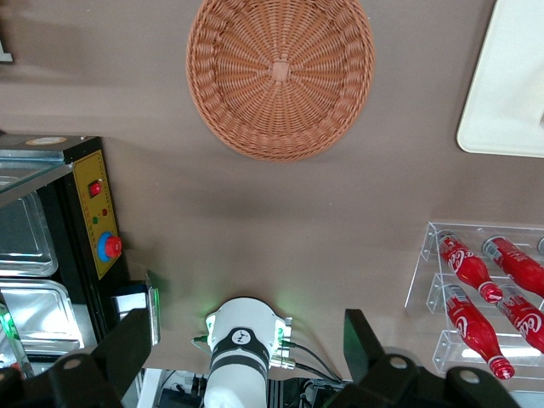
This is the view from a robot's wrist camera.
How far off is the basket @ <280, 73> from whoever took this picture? 553 mm
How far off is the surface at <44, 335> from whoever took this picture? 679 mm
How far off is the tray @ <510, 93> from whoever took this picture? 566 mm
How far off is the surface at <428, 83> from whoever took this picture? 565 mm
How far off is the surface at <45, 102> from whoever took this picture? 598 mm
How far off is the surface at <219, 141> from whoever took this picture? 616 mm
